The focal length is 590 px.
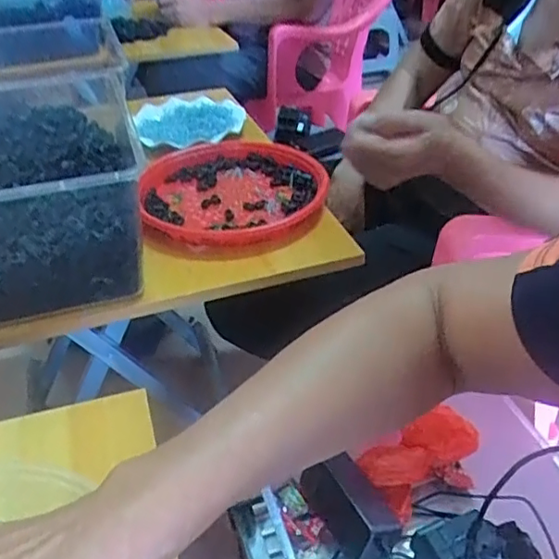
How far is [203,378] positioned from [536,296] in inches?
36.26

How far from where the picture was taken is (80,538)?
24.9 cm

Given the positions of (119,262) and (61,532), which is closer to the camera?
(61,532)

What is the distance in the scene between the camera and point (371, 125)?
0.52 meters

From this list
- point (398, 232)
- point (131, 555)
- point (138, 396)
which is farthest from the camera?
point (398, 232)

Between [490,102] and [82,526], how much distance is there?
29.12 inches

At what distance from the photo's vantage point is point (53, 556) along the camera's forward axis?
242mm

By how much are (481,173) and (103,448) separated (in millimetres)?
428

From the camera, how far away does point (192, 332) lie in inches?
45.11

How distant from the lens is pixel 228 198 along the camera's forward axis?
0.75m

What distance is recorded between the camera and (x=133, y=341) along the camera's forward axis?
3.714 feet

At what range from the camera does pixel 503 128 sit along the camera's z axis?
2.467ft

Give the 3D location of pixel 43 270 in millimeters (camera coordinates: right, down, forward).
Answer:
(-216, -8, 540)

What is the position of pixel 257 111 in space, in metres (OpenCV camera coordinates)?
(-0.064, -0.491, 1.723)

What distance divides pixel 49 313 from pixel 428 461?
1.537 ft

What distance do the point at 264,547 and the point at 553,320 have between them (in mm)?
499

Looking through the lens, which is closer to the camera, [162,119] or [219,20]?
[162,119]

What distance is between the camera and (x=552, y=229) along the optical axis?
0.68m

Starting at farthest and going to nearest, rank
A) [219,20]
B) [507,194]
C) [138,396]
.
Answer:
[219,20], [507,194], [138,396]

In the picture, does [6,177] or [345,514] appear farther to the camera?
[6,177]

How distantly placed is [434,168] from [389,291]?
0.833 ft

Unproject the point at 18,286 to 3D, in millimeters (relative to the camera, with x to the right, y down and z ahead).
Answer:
(-241, 6, 544)

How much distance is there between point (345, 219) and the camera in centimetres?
92.9
